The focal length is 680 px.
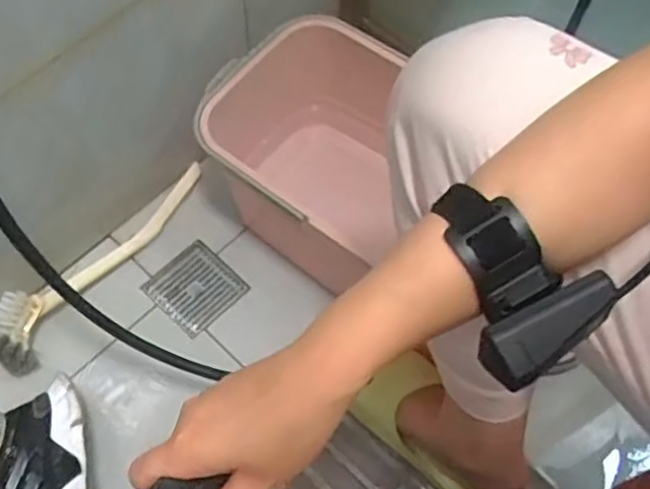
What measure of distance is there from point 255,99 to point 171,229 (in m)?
0.22

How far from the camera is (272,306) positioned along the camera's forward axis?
870 mm

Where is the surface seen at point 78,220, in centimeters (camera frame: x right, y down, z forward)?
(-31.7, -3.1, 85.0)

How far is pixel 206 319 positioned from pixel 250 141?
0.958 feet

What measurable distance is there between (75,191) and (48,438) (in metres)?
0.30

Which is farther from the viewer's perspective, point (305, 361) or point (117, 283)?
point (117, 283)

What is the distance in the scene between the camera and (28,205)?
770 mm

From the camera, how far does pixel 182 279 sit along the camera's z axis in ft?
2.92

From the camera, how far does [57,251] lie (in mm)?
848

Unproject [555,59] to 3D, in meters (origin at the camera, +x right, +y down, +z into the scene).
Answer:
(0.129, -0.104, 0.413)

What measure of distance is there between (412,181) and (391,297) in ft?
0.43

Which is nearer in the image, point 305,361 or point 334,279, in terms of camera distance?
point 305,361

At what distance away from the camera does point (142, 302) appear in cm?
85.8

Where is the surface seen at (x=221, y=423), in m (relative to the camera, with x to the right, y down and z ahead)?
(-0.054, 0.093, 0.342)

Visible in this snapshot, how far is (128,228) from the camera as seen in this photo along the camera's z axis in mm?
914

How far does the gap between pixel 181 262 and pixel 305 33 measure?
32.9cm

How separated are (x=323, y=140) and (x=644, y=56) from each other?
65.4 cm

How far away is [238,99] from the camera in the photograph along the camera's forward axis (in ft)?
3.17

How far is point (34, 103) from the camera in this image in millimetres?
687

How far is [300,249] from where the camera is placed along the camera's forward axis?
0.88m

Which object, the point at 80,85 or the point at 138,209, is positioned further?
the point at 138,209

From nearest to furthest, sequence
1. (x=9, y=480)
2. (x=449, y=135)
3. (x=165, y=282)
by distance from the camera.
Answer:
1. (x=449, y=135)
2. (x=9, y=480)
3. (x=165, y=282)

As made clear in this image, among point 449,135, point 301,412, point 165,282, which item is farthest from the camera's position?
point 165,282
